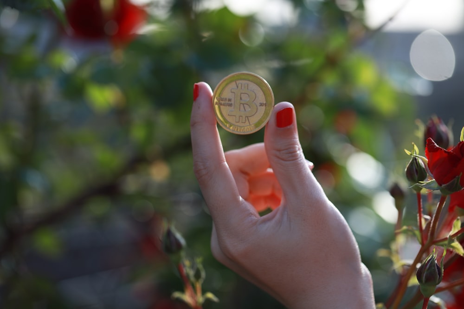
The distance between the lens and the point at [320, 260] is 31.0 centimetres.
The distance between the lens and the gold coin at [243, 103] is 33.2 centimetres.
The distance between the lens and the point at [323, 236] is 31.0 centimetres.
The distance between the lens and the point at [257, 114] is 33.1 centimetres.
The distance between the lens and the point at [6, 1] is 33.1 centimetres.
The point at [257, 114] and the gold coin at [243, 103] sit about 0.9 centimetres from each other.
